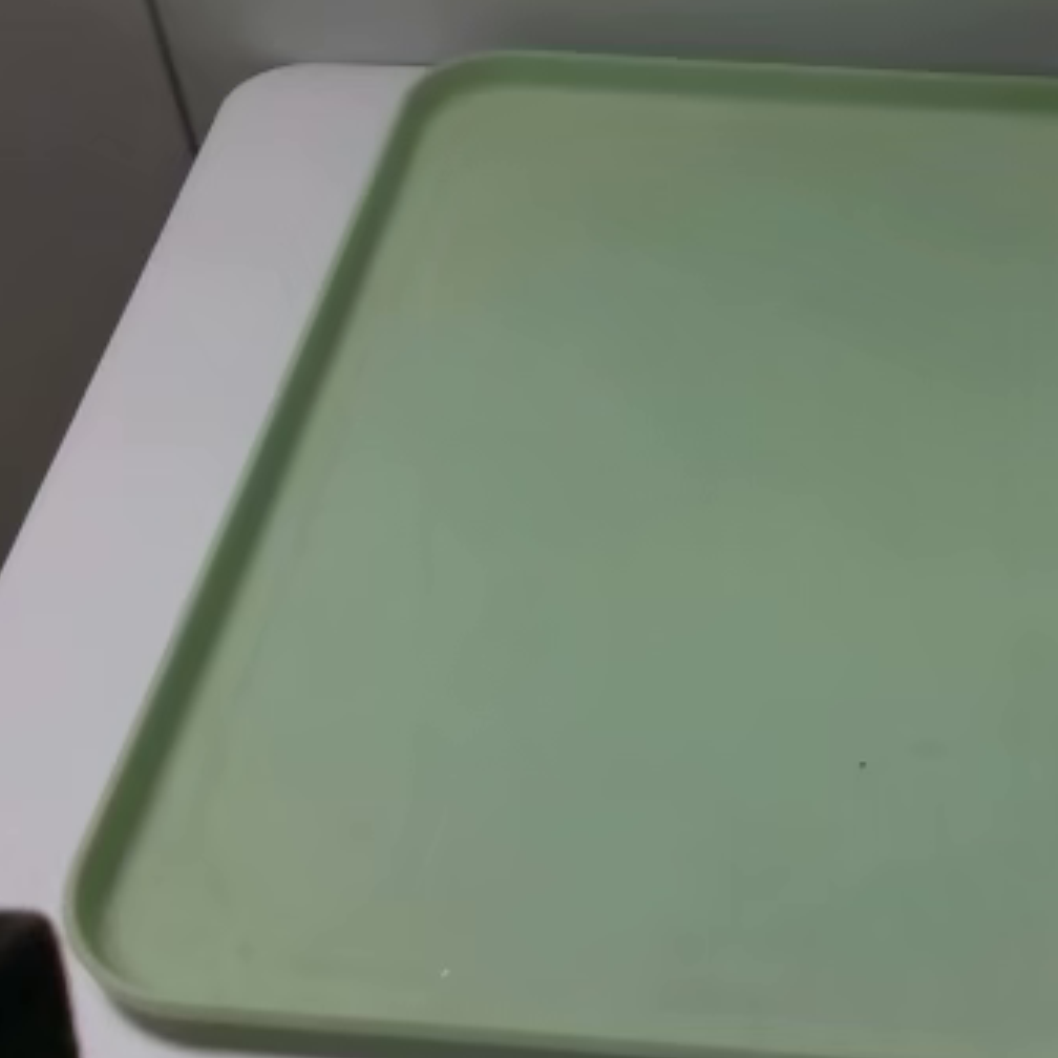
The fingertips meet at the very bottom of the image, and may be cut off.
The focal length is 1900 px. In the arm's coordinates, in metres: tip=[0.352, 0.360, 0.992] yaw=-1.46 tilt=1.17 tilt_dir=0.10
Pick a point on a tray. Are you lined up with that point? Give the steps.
Tray: at (713, 580)
Going straight down, the gripper lands: below the image
Gap right in the image ≈ -0.016 m
Gap up in the image ≈ 0.294 m
Image right, in the arm's axes = (cos(yaw), sin(yaw)) = (cos(-1.46), sin(-1.46)) = (0.111, -0.994)
Image up, in the arm's axes = (-sin(yaw), cos(yaw)) = (0.994, 0.111)
Move = gap right · image right + gap up · image up = -0.016 · (0.111, -0.994) + 0.294 · (0.994, 0.111) = (0.290, 0.049) m
New position = tip + move = (0.352, 0.360) + (0.290, 0.049) = (0.642, 0.409) m
Distance to move = √(0.290² + 0.049²) = 0.294 m
Lined up (within 0.02 m)? 0.294 ≥ 0.02, so no
